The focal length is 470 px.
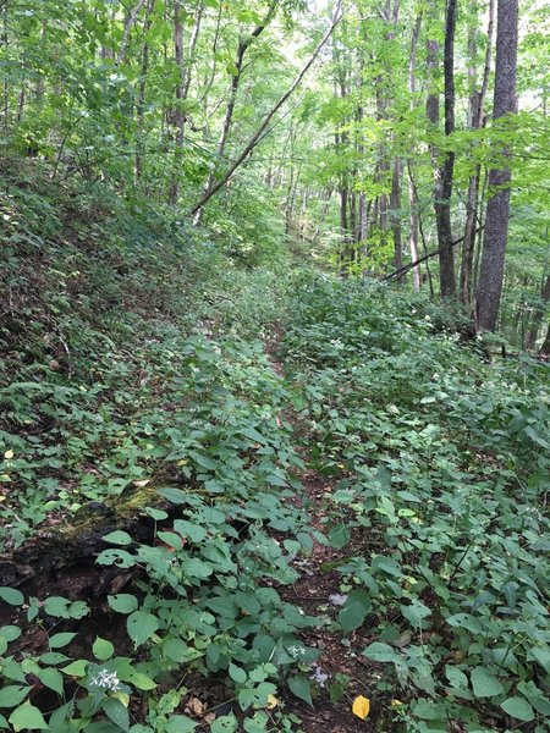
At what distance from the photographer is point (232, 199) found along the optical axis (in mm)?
15680

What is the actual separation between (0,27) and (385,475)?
7.65m

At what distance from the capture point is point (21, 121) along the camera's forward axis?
696 centimetres

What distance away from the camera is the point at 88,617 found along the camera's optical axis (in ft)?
6.84

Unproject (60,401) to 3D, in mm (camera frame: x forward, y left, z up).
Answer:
(3668, 1684, -273)

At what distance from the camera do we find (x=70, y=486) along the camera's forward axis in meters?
2.97

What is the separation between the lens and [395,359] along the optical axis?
5715 mm

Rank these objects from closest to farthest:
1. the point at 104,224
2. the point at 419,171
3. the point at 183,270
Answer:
the point at 104,224 < the point at 183,270 < the point at 419,171

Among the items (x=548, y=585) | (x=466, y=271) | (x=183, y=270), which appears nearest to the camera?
(x=548, y=585)

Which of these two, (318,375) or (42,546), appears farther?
(318,375)

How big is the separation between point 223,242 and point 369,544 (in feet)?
41.8

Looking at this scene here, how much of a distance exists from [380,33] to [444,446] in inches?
555

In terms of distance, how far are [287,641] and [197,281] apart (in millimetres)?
7125

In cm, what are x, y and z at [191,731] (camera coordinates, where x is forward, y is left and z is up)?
(153, 27, -120)

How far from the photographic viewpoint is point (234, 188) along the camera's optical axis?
47.5ft

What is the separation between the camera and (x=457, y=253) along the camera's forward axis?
20.6 metres

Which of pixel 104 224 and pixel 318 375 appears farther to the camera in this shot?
pixel 104 224

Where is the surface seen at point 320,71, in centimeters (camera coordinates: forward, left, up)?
(1984, -195, 1254)

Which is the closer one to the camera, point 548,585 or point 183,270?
point 548,585

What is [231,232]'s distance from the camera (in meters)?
13.6

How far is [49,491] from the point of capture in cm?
273

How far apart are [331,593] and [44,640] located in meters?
1.58

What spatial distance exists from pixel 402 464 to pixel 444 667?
145 centimetres
